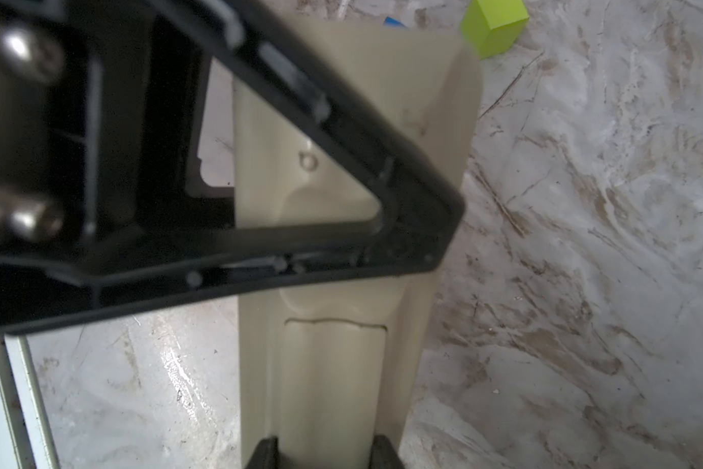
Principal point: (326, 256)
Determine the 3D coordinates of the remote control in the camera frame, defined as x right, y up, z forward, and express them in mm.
(3, -27, 81)
